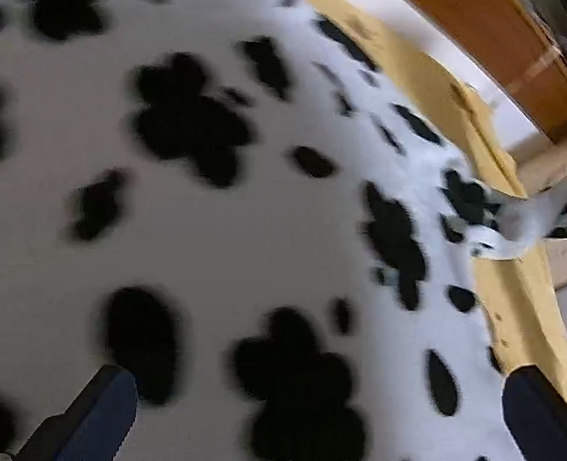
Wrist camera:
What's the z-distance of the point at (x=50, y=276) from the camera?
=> ~0.138 m
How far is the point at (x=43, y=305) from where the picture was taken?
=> ~0.132 m
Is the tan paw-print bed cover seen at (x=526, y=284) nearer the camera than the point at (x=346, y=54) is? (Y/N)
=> N
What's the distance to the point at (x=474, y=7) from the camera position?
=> ~0.494 m
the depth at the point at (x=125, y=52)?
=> ~0.205 m
